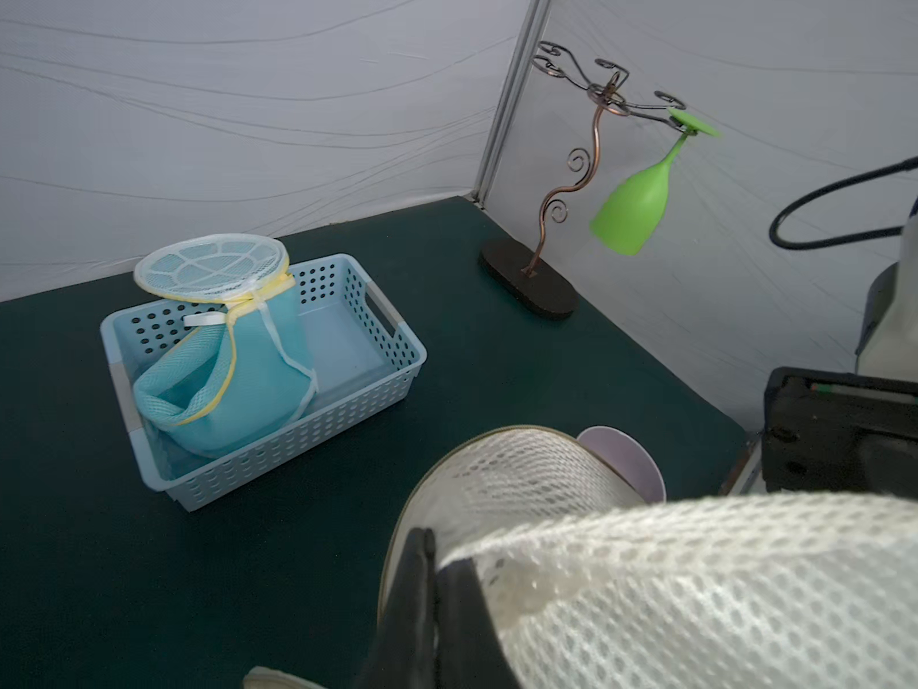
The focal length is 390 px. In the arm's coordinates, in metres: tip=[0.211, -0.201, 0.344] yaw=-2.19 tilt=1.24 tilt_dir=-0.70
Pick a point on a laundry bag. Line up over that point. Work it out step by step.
Laundry bag: at (230, 386)
Spot straight below the gripper: (346, 679)
Error right in the image ≈ -0.150 m
Error up in the image ≈ 0.202 m
Image right, in the arm's axes = (cos(yaw), sin(yaw)) = (cos(-2.19), sin(-2.19)) = (-0.580, -0.814)
Image up, in the arm's axes = (-sin(yaw), cos(yaw)) = (0.814, -0.580)
Move = error right × image right + error up × image up = -0.150 × (-0.580, -0.814) + 0.202 × (0.814, -0.580) = (0.251, 0.005) m
Target = tip + move = (0.211, -0.201) + (0.251, 0.005) = (0.462, -0.196) m
Distance to move = √(0.251² + 0.005²) = 0.251 m
Lined up before moving (within 0.02 m)? 0.251 ≥ 0.02, so no
